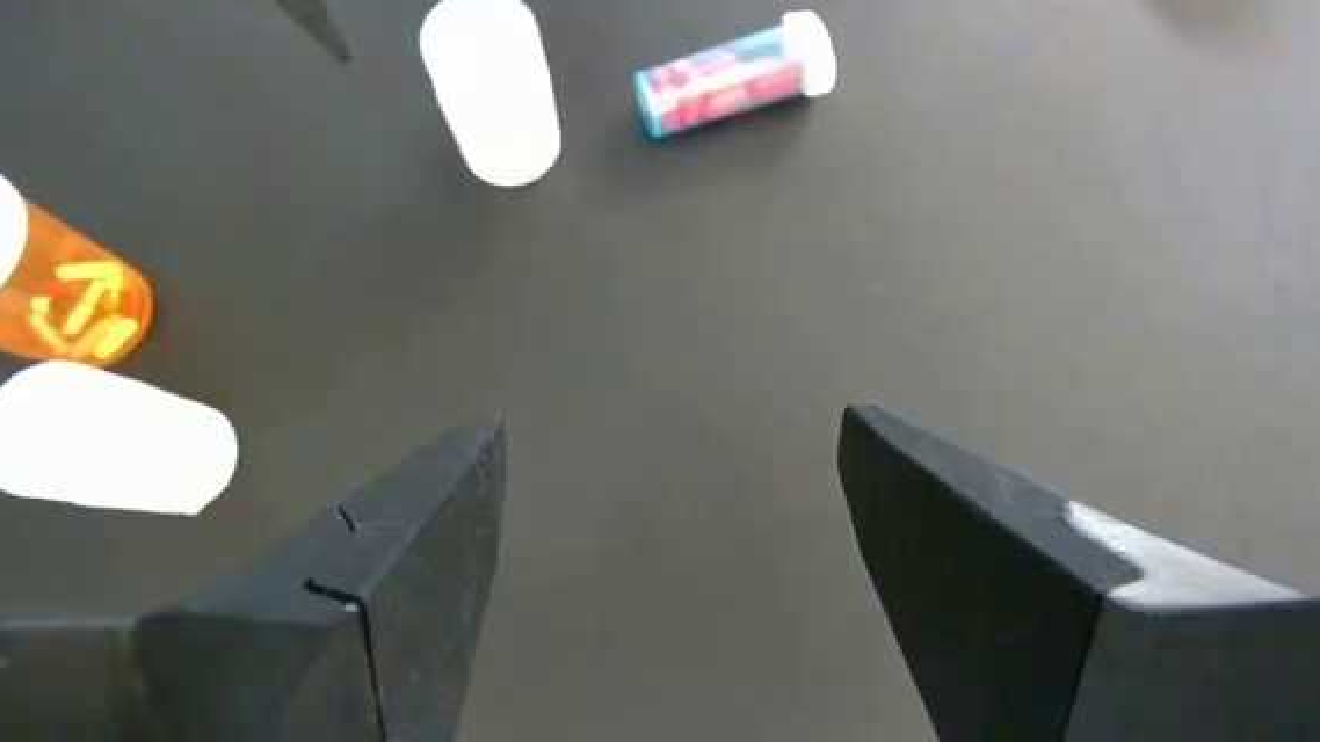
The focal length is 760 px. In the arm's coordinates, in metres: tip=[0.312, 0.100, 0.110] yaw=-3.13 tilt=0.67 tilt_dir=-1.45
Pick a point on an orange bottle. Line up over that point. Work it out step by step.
Orange bottle: at (22, 277)
Going straight down, the gripper lands at: (693, 507)
Offset right in the picture ≈ -0.171 m
Offset up in the picture ≈ 0.055 m
Picture right, in the arm's axes = (cos(yaw), sin(yaw)) = (cos(-3.13), sin(-3.13)) = (-1.000, -0.012)
Picture up, in the arm's axes = (-sin(yaw), cos(yaw)) = (0.012, -1.000)
Move = offset right × picture right + offset up × picture up = -0.171 × (-1.000, -0.012) + 0.055 × (0.012, -1.000) = (0.172, -0.053) m
Goal = tip + move = (0.312, 0.100) + (0.172, -0.053) = (0.484, 0.047) m
Length of the move = √(0.172² + (-0.053)²) = 0.180 m
Lined up to begin with (within 0.02 m)? 0.180 ≥ 0.02, so no
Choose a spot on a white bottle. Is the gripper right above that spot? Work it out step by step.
White bottle: at (103, 441)
Going straight down, the gripper lands at: (693, 507)
Offset right in the picture ≈ -0.142 m
Offset up in the picture ≈ 0.013 m
Picture right, in the arm's axes = (cos(yaw), sin(yaw)) = (cos(-3.13), sin(-3.13)) = (-1.000, -0.012)
Picture up, in the arm's axes = (-sin(yaw), cos(yaw)) = (0.012, -1.000)
Move = offset right × picture right + offset up × picture up = -0.142 × (-1.000, -0.012) + 0.013 × (0.012, -1.000) = (0.142, -0.011) m
Goal = tip + move = (0.312, 0.100) + (0.142, -0.011) = (0.454, 0.089) m
Length of the move = √(0.142² + (-0.011)²) = 0.142 m
Lined up (within 0.02 m)? 0.142 ≥ 0.02, so no
